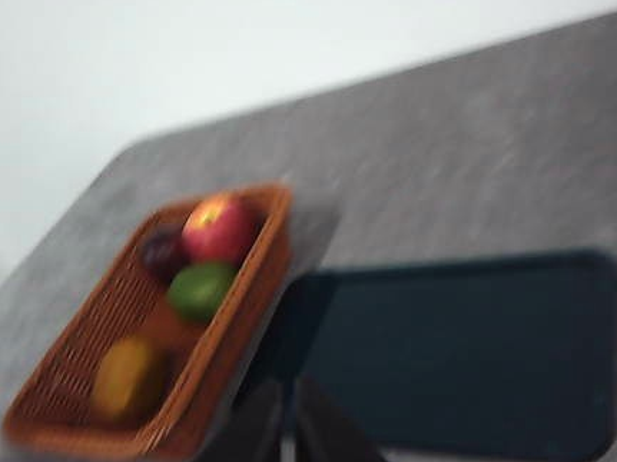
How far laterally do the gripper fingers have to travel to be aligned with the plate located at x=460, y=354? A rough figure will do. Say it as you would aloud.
right: twelve centimetres
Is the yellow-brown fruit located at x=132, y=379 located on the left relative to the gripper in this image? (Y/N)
Y
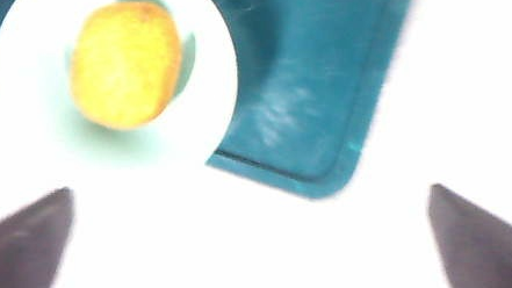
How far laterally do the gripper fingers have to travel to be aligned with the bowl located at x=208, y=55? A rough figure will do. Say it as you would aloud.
left: two centimetres
